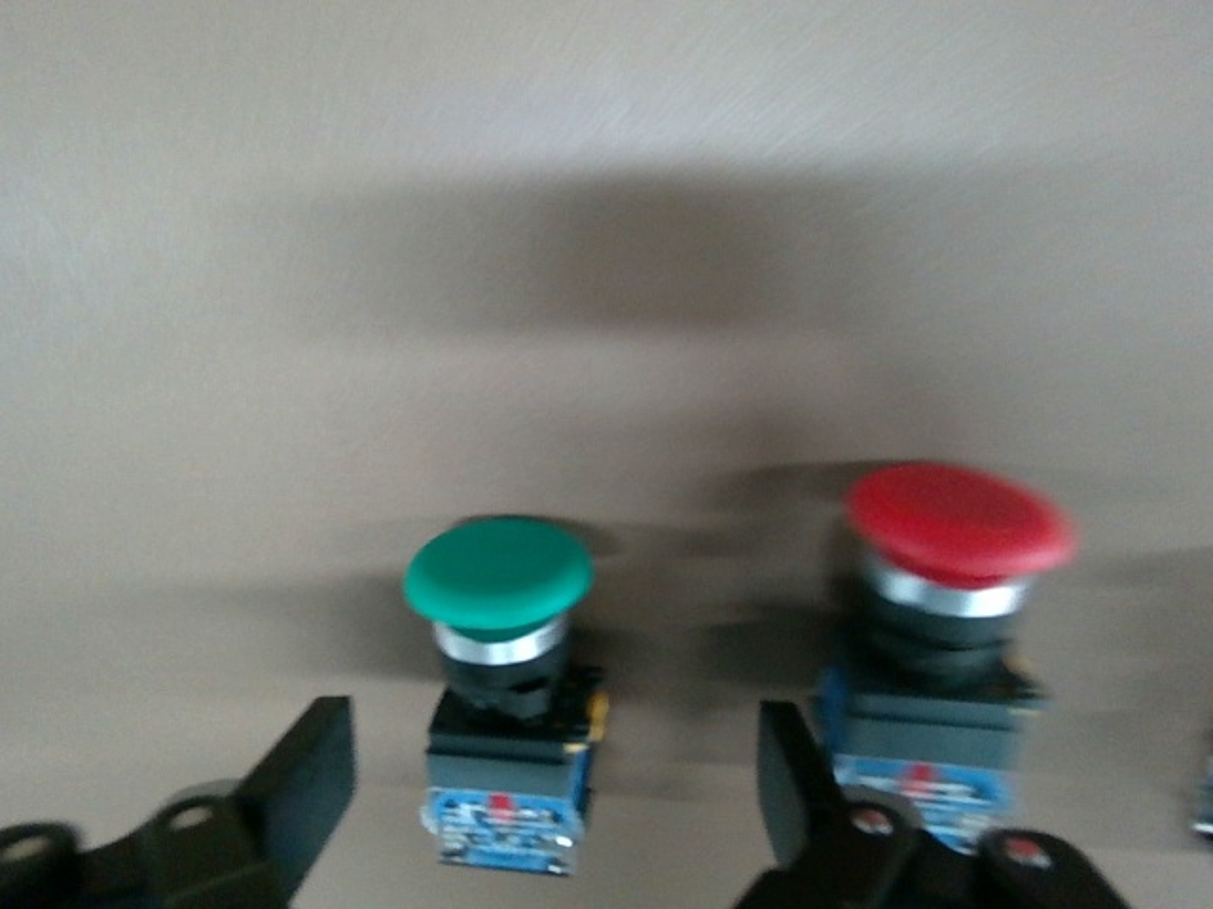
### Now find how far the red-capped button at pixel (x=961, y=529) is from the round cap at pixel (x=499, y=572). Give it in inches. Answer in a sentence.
The red-capped button at pixel (x=961, y=529) lies at a distance from the round cap at pixel (x=499, y=572) of about 3.5 inches.

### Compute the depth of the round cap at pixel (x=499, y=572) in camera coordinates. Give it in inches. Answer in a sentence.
The distance between the lens and the round cap at pixel (x=499, y=572) is 6.0 inches.

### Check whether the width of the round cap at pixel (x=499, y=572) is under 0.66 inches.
no

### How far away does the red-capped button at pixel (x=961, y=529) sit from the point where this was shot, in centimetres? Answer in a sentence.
Relative to the camera, the red-capped button at pixel (x=961, y=529) sits at a depth of 13.2 centimetres.

